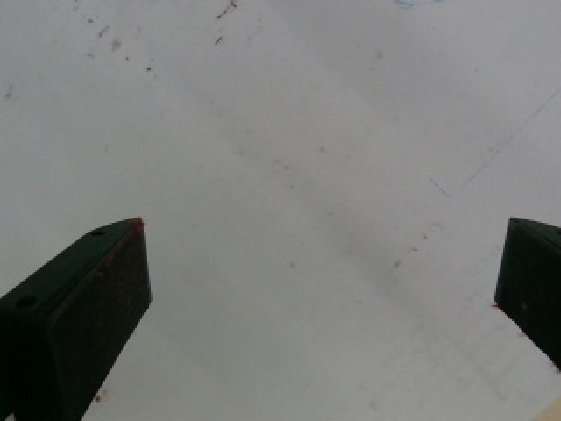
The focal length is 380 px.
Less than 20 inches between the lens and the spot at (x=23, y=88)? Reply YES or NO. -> YES.
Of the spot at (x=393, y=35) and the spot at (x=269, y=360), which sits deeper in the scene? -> The spot at (x=269, y=360).
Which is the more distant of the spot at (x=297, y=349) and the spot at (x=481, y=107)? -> The spot at (x=297, y=349).
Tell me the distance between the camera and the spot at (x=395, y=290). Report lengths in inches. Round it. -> 9 inches.
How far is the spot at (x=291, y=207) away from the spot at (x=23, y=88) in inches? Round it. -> 7 inches.
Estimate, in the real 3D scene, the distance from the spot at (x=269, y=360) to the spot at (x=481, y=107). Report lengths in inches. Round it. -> 8 inches.
